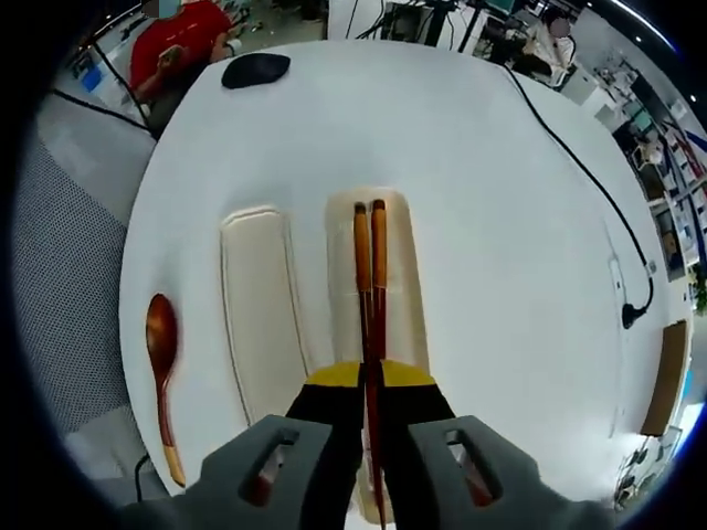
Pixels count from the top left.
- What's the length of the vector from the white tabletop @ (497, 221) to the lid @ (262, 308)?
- 19.7 centimeters
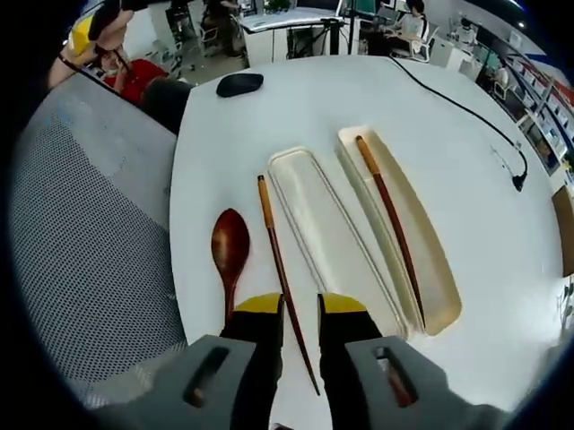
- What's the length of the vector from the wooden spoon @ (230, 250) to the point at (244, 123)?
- 19.9 centimeters
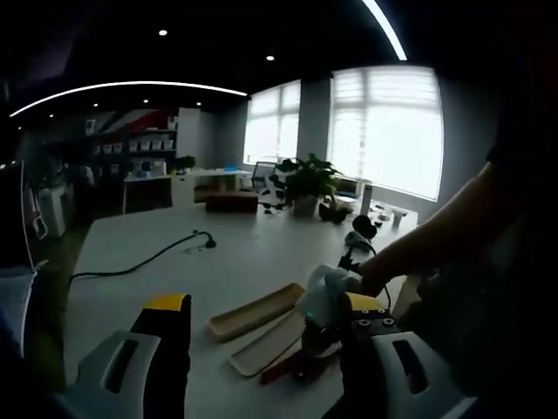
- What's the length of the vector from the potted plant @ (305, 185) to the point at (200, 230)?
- 63.1 centimeters
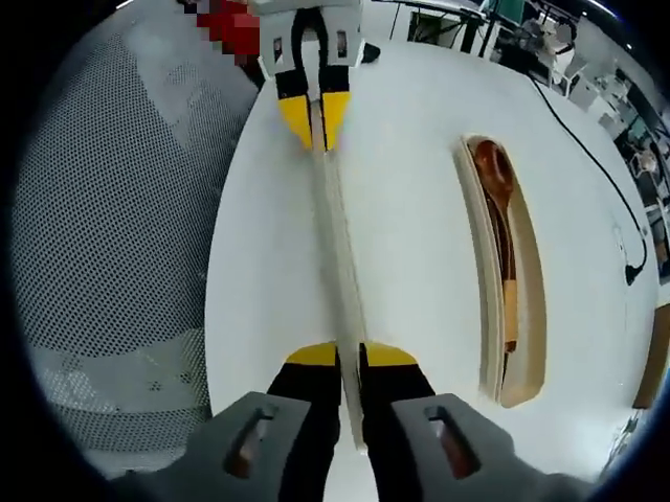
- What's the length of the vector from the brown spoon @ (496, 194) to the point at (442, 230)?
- 6.1 centimeters
